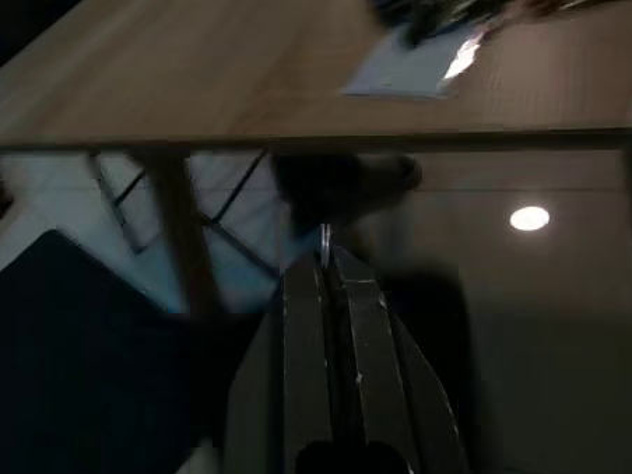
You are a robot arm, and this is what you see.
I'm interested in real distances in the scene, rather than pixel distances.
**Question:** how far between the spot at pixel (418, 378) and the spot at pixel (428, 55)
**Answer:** 23.8cm

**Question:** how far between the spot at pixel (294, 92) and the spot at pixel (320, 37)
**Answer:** 5.9cm

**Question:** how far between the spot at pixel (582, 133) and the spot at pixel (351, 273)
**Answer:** 16.0cm

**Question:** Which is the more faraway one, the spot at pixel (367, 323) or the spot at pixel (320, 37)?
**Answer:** the spot at pixel (320, 37)

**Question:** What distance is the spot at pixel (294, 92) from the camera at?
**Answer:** 30.3cm

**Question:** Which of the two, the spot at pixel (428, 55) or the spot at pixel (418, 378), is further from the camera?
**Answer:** the spot at pixel (428, 55)

